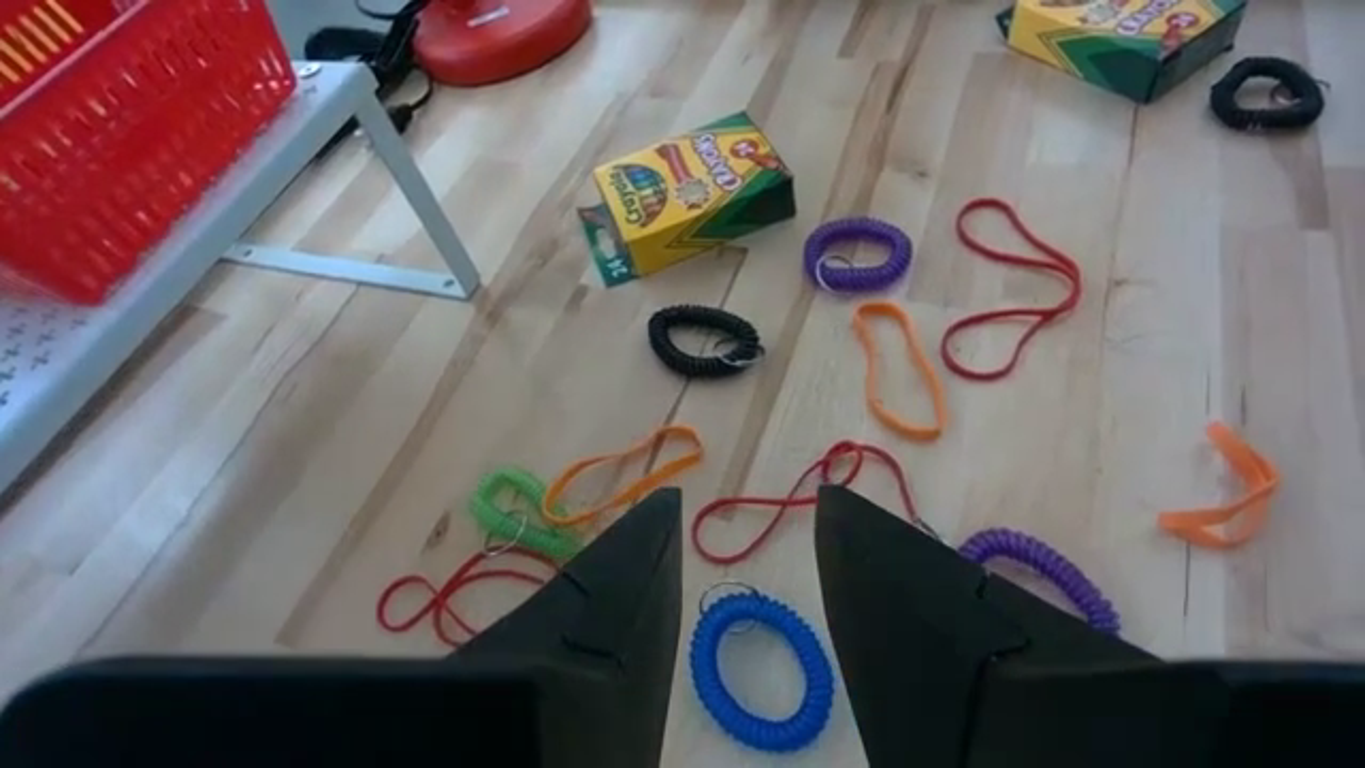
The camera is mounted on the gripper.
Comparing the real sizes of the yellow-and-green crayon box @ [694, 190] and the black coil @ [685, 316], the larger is the yellow-and-green crayon box.
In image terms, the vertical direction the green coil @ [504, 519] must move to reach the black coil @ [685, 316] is up.
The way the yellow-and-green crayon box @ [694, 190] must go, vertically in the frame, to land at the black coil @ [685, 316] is down.
